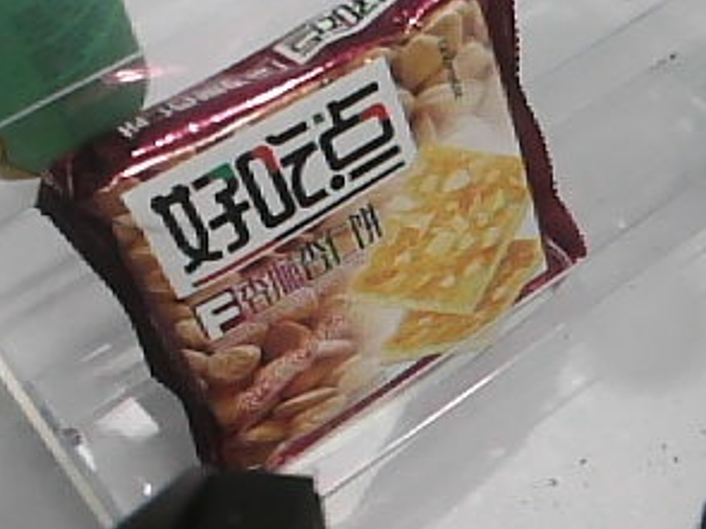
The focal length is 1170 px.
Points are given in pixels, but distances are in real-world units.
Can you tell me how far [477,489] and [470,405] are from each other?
3.1cm

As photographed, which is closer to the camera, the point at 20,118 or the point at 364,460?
the point at 20,118

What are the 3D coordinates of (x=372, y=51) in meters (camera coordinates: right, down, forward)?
(0.005, -0.058, 0.323)

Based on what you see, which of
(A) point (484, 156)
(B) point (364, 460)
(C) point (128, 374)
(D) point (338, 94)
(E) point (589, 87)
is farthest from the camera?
(E) point (589, 87)

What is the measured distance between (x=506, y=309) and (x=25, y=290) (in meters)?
0.18

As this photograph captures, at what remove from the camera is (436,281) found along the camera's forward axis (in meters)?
0.37

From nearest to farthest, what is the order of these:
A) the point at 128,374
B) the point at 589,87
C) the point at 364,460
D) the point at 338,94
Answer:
1. the point at 338,94
2. the point at 364,460
3. the point at 128,374
4. the point at 589,87

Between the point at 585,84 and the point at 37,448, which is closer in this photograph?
the point at 37,448

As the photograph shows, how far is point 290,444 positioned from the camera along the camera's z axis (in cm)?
36.3

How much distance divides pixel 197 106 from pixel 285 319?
0.07 meters

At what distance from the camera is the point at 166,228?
31.3 cm

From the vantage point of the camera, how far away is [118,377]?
1.388 ft

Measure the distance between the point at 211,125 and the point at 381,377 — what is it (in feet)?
0.34

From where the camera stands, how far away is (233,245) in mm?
323

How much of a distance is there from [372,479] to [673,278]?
0.432 feet

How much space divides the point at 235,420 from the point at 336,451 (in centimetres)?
5.3

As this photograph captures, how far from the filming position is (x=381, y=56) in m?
0.32

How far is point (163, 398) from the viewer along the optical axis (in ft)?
1.36

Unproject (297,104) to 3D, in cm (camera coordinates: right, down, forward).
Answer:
(-1.4, -4.2, 31.7)

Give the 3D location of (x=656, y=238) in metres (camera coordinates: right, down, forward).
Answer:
(0.113, -0.010, 0.427)

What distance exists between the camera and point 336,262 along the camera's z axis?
1.124ft

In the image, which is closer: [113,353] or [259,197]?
[259,197]

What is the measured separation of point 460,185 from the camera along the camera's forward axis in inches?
14.02
